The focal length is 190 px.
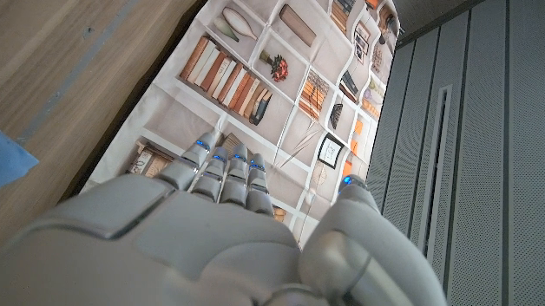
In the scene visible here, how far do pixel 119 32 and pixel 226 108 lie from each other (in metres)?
0.294

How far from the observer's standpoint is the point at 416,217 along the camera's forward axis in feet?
4.010

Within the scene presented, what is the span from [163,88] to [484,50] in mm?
2077

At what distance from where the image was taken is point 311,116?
72.4cm

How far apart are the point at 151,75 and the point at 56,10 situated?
13.14 inches

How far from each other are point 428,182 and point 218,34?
1.458 metres

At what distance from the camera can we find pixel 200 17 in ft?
1.788

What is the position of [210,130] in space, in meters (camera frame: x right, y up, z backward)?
(-0.175, 0.058, -0.540)

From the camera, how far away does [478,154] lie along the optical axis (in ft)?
3.743

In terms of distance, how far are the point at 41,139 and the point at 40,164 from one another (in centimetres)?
5.2

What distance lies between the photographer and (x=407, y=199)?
1.319 m

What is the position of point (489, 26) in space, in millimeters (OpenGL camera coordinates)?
(1602, 862, -1467)

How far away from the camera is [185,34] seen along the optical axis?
0.525 metres

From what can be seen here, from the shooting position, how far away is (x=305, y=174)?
691 millimetres

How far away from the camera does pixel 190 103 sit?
0.518 meters

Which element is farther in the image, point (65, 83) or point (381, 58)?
point (381, 58)

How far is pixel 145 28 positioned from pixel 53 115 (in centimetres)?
21.7

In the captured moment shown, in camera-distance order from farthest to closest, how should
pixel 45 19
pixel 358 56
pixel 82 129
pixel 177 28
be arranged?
pixel 358 56, pixel 177 28, pixel 82 129, pixel 45 19

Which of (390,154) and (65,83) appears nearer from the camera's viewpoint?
(65,83)

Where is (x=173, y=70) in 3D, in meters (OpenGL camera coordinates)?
(-0.261, 0.200, -0.507)

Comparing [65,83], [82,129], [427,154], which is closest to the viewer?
[65,83]

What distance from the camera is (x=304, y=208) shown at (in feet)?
2.223

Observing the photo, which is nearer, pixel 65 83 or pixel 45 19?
pixel 45 19
